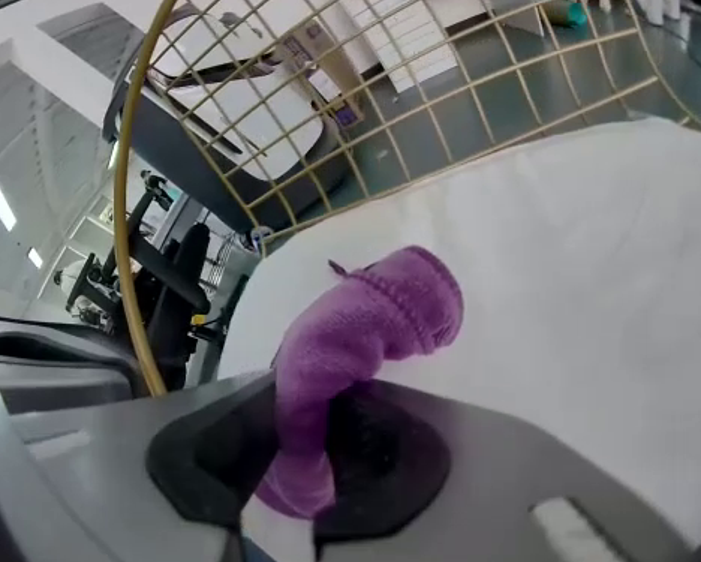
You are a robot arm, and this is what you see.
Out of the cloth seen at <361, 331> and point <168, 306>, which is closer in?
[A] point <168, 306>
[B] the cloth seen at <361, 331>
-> B
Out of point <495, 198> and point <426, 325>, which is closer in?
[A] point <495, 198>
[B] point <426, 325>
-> B
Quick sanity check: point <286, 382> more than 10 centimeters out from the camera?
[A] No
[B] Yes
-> A
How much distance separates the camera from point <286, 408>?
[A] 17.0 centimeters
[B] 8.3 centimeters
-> B
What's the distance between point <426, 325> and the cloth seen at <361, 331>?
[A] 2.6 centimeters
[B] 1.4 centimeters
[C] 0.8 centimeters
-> A
